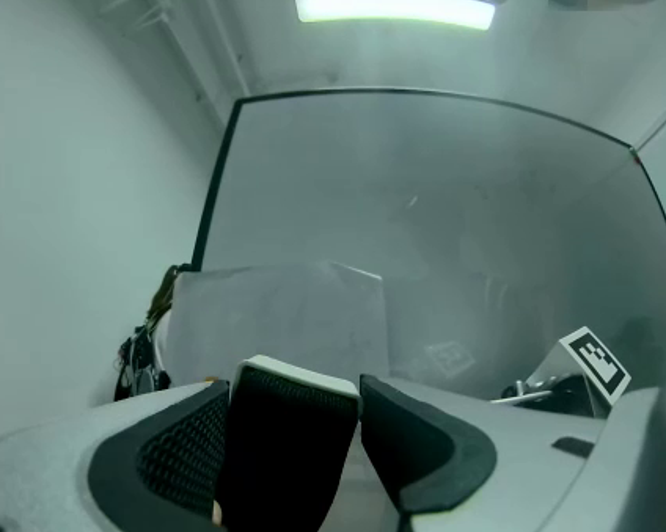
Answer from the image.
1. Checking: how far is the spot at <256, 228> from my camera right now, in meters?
Its depth is about 0.337 m.
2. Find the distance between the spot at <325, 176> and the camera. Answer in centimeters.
36.7 cm or so.
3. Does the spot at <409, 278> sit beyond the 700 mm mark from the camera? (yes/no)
no
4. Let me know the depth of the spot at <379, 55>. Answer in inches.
Depth: 69.7 in.
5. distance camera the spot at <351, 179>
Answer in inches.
The spot at <351, 179> sits about 14.4 in away.
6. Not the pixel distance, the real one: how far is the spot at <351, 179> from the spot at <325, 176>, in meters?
About 0.040 m.
